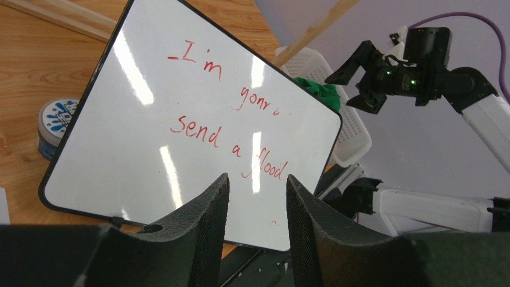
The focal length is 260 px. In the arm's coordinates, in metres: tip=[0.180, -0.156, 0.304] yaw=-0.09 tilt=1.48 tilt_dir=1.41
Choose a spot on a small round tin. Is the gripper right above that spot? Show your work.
Small round tin: pixel (55, 119)
Spot straight below the gripper: (123, 255)
Gap right in the image ≈ -0.130 m
Gap up in the image ≈ 0.123 m
Image right, in the arm's axes = (cos(yaw), sin(yaw)) = (cos(-0.09), sin(-0.09)) = (0.996, -0.090)
Image up, in the arm's axes = (-sin(yaw), cos(yaw)) = (0.090, 0.996)
Move = gap right · image right + gap up · image up = -0.130 · (0.996, -0.090) + 0.123 · (0.090, 0.996) = (-0.118, 0.134) m
New position = tip + move = (0.180, -0.156) + (-0.118, 0.134) = (0.062, -0.022) m
Distance to move = √((-0.118)² + 0.134²) = 0.179 m
Lined up (within 0.02 m)? 0.179 ≥ 0.02, so no
